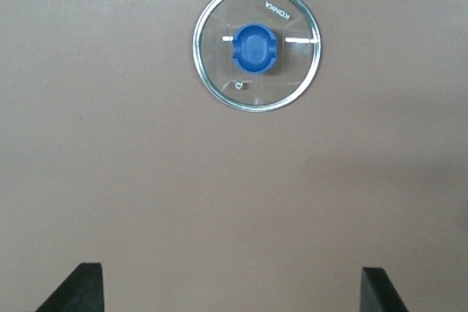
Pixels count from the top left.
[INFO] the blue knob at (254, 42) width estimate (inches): 2.1
